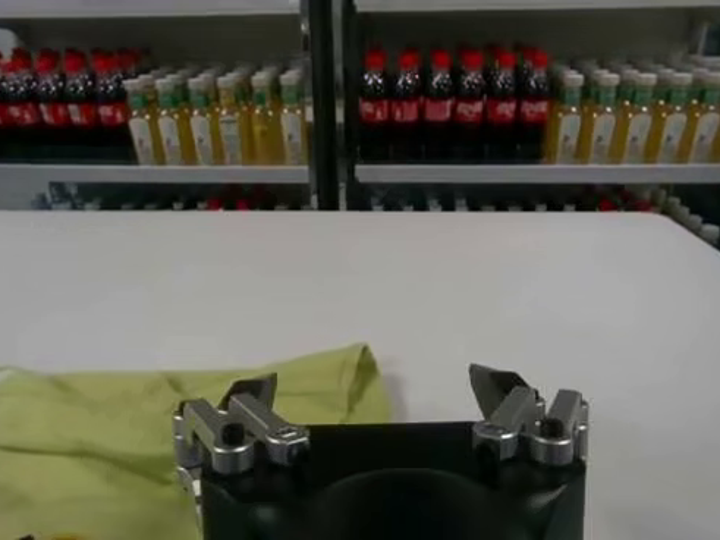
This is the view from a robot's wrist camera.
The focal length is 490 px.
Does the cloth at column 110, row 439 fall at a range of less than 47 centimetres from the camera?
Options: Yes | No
Yes
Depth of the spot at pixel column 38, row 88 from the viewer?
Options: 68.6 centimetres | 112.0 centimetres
112.0 centimetres
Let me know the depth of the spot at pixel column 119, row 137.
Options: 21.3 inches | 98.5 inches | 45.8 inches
45.8 inches
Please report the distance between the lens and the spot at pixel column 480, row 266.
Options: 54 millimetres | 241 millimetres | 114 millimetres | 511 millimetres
511 millimetres
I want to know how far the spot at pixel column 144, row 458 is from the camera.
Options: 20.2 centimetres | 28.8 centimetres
28.8 centimetres
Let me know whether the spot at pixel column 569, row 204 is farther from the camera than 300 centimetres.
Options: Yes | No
No
